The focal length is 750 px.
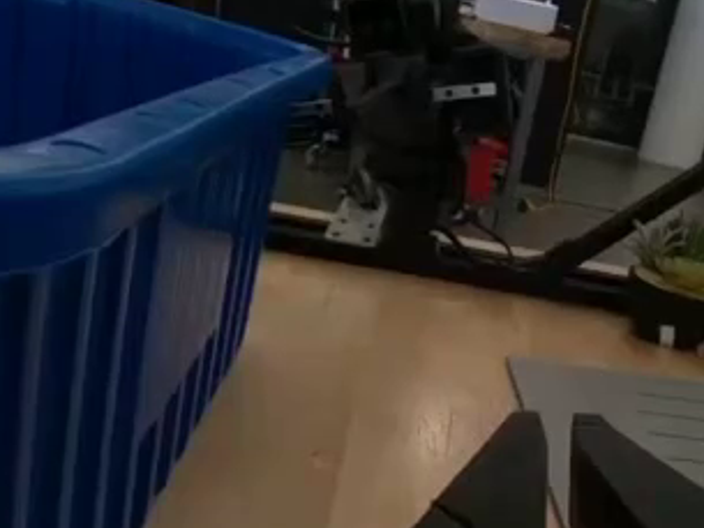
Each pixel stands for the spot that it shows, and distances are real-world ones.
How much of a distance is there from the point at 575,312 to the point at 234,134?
1.799 feet

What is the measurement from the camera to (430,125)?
24.41 inches

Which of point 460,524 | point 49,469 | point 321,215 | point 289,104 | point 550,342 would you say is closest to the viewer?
point 460,524

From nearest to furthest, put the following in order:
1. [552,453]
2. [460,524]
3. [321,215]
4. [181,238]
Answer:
1. [460,524]
2. [181,238]
3. [552,453]
4. [321,215]

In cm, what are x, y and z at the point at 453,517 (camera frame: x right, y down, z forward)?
(1.0, 2.4, 7.0)

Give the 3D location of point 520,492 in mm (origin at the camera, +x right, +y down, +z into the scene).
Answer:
(18, 24, 75)

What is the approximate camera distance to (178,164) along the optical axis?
0.206 meters

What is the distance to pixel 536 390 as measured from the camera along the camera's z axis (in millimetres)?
568

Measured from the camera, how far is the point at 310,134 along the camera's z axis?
59.9 centimetres

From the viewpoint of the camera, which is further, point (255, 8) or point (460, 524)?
point (255, 8)

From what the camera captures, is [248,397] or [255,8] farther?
[255,8]

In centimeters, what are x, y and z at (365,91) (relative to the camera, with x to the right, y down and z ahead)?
(1.4, -13.4, 60.2)

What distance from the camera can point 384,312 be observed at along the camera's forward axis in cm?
68.4

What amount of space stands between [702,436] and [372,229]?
396mm

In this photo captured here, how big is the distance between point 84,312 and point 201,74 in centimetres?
34.1

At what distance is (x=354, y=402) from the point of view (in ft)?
1.709

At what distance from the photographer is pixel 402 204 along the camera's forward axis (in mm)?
755

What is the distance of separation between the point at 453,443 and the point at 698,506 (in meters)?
0.429

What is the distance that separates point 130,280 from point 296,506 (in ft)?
0.665

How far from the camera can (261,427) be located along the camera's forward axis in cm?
47.8

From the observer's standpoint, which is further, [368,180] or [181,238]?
[368,180]

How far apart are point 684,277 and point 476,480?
65.0 centimetres

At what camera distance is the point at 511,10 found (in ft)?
8.382
